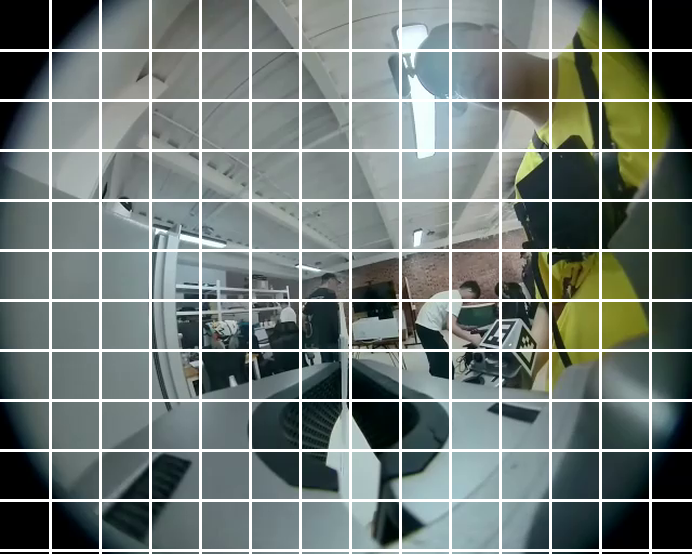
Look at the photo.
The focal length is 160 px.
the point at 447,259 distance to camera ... 15 feet
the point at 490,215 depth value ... 12 feet
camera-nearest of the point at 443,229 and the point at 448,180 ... the point at 448,180
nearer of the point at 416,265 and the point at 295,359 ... the point at 295,359
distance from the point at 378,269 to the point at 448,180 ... 11 feet
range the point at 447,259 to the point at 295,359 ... 16 feet
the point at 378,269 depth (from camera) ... 17 feet
